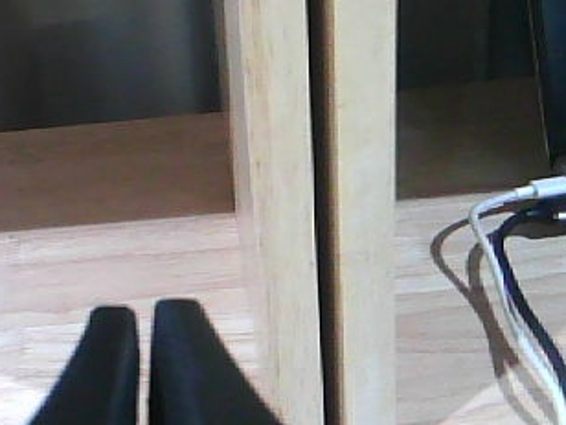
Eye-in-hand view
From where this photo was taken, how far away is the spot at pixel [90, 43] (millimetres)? 624mm
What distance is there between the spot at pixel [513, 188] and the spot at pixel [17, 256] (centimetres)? 24.8cm
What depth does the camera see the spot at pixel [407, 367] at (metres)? 0.369m
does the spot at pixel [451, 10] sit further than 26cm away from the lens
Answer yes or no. yes
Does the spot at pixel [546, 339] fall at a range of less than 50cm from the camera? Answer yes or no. yes
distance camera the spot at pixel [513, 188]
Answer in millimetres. 478mm
